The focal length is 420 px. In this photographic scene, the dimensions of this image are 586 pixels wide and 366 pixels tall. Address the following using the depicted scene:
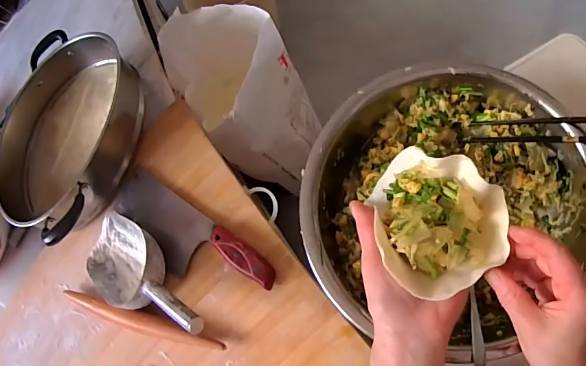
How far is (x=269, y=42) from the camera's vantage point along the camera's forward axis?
0.667m

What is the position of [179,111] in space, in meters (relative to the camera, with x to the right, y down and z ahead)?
(-0.188, -0.113, 0.657)

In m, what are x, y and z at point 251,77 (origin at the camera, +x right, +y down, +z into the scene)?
(-0.072, -0.162, 0.649)

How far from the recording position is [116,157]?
63.6 cm

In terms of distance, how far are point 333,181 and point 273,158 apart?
34.5 centimetres

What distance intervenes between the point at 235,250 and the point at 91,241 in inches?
11.48

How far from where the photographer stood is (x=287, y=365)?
46.6cm

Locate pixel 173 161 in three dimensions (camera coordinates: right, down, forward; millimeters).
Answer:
(-182, -33, 617)

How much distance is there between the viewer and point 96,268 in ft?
1.909

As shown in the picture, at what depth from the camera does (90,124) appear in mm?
706

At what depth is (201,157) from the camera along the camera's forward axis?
605 mm

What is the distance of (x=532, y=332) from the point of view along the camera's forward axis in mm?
263

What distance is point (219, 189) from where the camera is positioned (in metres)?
0.576

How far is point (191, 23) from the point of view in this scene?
0.707 m
